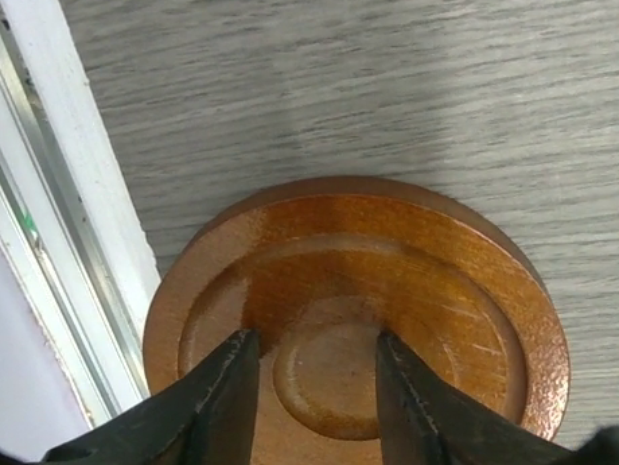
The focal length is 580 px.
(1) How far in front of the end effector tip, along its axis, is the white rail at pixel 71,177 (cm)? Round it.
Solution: About 3 centimetres, forward only.
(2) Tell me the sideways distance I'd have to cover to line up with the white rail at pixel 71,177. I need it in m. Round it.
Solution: 0.06 metres left, roughly.
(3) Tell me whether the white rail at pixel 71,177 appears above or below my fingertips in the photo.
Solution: The white rail at pixel 71,177 appears above the fingertips in the photo.
